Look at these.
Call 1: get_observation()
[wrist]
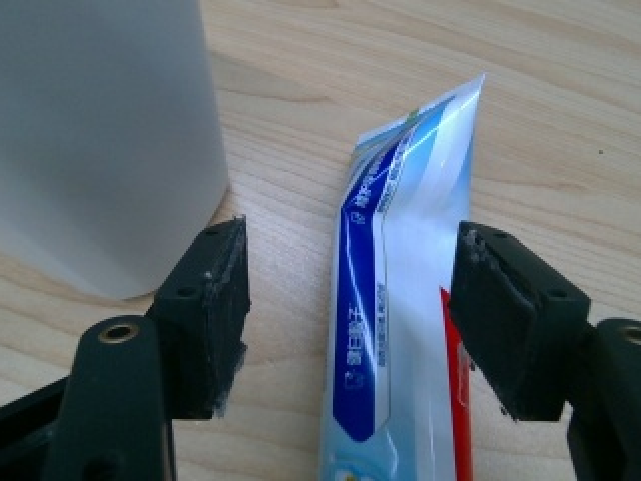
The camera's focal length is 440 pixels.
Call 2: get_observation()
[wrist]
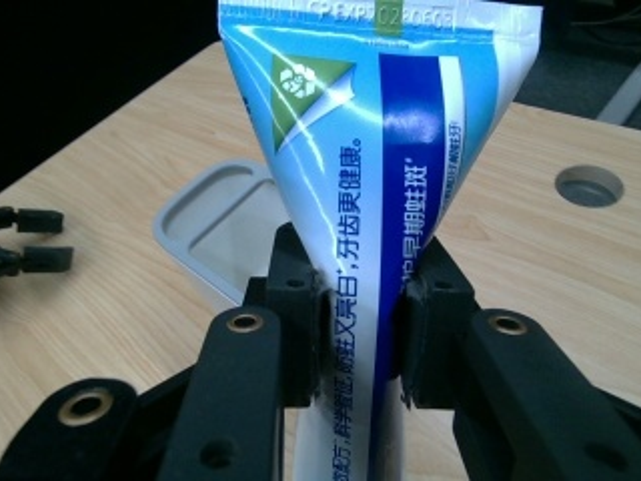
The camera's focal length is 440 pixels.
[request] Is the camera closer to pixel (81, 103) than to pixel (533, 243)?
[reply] No.
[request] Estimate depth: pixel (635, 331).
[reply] 27.5 centimetres.
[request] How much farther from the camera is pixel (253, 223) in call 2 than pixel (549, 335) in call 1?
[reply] 17.9 centimetres.
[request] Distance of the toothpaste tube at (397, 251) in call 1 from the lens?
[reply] 13.0 centimetres.
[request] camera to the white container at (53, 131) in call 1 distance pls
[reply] 7.7 centimetres.
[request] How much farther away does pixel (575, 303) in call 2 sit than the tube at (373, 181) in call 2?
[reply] 21.9 centimetres.
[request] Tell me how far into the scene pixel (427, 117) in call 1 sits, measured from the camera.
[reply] 14.2 centimetres.
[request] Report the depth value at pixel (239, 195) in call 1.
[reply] 16.9 centimetres.
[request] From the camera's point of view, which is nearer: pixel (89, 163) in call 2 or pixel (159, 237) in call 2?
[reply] Pixel (159, 237) in call 2.
